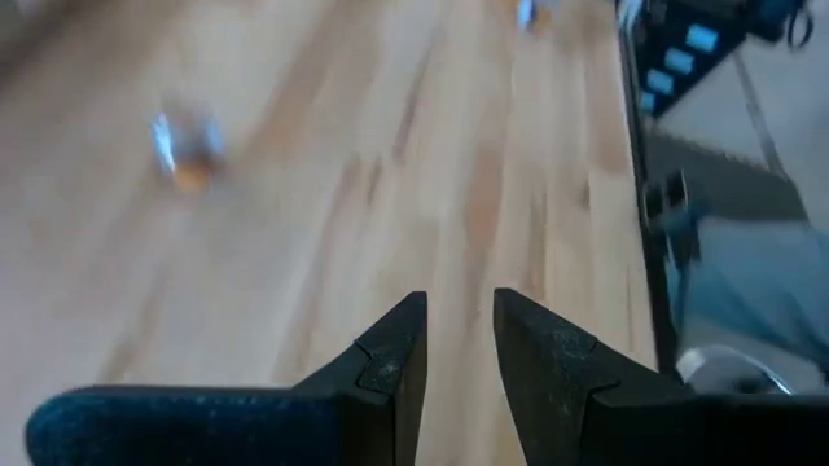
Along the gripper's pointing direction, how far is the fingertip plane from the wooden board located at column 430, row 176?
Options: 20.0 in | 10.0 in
10.0 in
